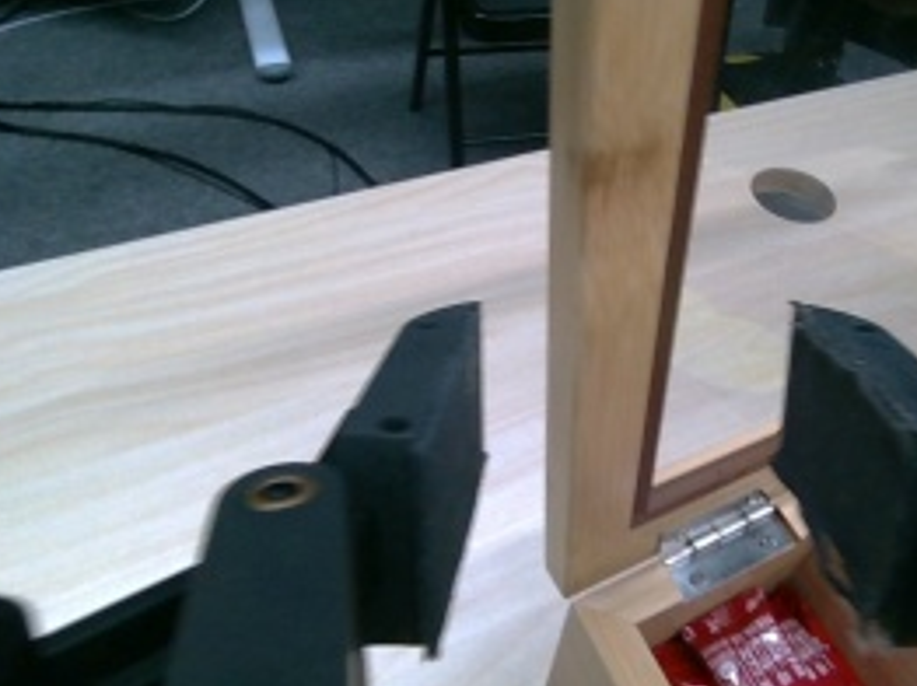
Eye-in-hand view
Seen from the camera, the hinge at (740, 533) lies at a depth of 8 inches.
